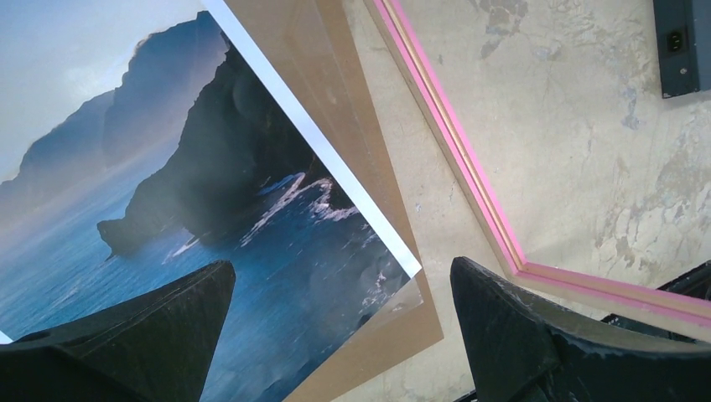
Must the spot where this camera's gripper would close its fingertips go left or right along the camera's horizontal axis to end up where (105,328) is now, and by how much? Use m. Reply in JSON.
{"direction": "left", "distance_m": 0.047}

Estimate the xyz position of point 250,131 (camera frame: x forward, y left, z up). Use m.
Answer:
(0.311, 0.096, 0.064)

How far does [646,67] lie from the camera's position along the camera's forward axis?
48.7cm

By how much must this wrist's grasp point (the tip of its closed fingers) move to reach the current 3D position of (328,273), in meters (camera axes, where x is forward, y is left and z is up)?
(0.193, 0.023, -0.040)

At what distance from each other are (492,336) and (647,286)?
558mm

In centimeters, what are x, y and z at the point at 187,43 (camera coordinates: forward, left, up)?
(29.0, 14.1, 13.1)

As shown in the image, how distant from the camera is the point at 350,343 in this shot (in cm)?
35.4

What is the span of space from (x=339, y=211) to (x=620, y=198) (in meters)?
0.398

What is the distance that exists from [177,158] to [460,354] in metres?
0.353

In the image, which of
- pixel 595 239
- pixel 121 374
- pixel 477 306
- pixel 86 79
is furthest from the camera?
pixel 595 239

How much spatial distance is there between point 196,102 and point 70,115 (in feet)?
0.290

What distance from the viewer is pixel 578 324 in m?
0.079

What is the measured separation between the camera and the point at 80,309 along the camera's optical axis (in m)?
0.275

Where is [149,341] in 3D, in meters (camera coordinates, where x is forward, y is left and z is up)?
(0.088, 0.052, -0.034)

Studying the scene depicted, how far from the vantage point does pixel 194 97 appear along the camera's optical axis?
29.5 cm

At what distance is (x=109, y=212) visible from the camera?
27.8 cm

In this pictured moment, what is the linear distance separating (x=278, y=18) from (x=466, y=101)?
0.208 m

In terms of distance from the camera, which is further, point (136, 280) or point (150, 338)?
point (136, 280)

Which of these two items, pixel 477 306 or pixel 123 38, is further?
pixel 123 38

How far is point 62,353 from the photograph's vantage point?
6.2 centimetres

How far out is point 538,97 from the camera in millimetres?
425

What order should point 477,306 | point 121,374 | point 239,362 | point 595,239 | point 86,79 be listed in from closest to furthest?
1. point 121,374
2. point 477,306
3. point 86,79
4. point 239,362
5. point 595,239

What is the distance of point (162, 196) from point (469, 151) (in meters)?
0.304

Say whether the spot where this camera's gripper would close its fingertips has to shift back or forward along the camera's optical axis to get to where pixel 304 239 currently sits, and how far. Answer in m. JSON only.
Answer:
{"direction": "forward", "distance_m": 0.184}

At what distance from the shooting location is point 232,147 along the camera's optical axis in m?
0.307

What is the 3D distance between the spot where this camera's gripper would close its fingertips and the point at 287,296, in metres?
0.200

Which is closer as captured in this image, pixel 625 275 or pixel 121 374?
pixel 121 374
